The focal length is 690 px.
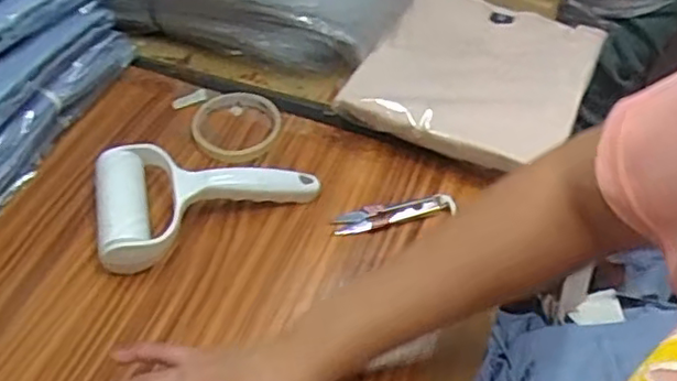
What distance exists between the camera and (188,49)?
72.8 centimetres

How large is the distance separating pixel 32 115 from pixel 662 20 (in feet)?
2.918

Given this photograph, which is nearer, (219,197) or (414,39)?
(219,197)

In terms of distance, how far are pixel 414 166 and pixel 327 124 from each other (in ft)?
0.341

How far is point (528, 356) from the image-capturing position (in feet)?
2.934

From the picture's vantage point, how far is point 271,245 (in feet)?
1.915

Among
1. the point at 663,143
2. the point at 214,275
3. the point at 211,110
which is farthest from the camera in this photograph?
the point at 211,110

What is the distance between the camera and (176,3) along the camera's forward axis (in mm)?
708

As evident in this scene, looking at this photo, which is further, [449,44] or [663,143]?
[449,44]

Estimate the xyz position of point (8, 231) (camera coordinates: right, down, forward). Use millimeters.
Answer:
(-284, 35, 574)

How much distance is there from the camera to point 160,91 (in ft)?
2.353

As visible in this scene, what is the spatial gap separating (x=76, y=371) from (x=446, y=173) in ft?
1.175

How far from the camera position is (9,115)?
569 mm

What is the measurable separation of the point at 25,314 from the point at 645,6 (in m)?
0.909

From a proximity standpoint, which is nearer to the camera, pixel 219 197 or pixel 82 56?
pixel 219 197

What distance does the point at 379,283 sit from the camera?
0.463m

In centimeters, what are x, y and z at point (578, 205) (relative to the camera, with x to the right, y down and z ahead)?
(13.9, 0.9, 41.1)

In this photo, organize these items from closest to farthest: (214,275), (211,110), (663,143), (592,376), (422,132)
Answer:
(663,143) < (214,275) < (422,132) < (211,110) < (592,376)

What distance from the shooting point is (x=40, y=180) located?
61.6 cm

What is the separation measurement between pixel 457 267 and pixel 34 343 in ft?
1.060

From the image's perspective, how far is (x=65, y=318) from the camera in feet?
1.732

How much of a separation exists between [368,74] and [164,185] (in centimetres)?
22.5

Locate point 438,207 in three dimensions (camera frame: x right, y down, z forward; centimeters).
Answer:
(8.8, 1.5, 61.1)
